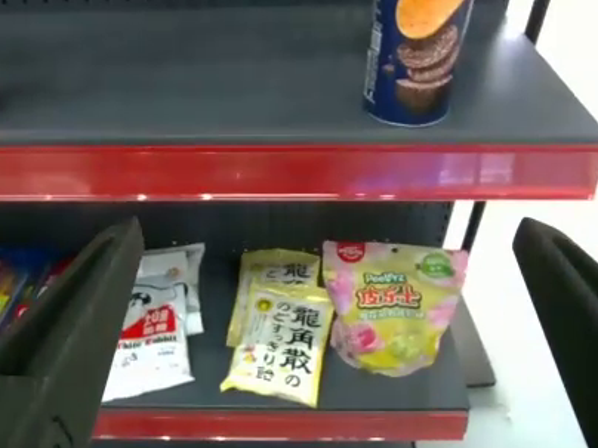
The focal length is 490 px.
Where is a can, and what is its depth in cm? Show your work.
Position in the image: (424, 12)
Opposite edges: (369, 47), (458, 58)
Size in pixels = sqrt((458 - 369)^2 + (58 - 47)^2) = 90 px
Physical size ≈ 5.9 cm
Depth = focal length * physical size / size in pixels = 490 * 5.9 / 90 = 32.1 cm
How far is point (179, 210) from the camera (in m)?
0.811
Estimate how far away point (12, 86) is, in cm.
43.0
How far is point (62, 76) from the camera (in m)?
0.445
